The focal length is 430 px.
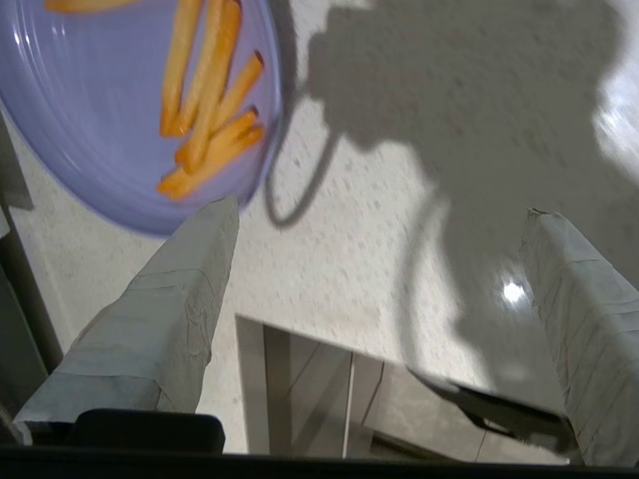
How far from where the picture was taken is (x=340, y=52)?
20.4cm

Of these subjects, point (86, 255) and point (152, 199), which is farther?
point (86, 255)

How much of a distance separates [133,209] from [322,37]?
161 mm

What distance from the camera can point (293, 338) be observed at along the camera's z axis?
1.024 ft

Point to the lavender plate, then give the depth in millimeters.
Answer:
(99, 119), 269 millimeters

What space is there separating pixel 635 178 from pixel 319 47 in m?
0.154

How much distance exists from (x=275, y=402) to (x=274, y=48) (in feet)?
0.978

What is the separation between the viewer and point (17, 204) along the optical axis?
35.3cm

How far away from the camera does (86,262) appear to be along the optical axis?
35.3cm

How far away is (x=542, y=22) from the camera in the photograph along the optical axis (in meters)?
0.168

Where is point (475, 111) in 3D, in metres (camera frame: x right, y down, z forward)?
(0.071, -0.059, 0.192)

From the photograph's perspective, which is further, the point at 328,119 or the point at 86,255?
the point at 86,255

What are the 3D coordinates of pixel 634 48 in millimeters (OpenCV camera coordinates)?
(122, -74, 159)

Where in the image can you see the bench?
(445, 134)

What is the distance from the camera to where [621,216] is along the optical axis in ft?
0.609

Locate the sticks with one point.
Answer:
[206,112]

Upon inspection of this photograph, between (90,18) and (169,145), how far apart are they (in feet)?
0.254

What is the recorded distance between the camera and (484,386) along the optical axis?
0.259 meters

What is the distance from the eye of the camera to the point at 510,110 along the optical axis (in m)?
0.186

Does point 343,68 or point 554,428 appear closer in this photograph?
point 343,68
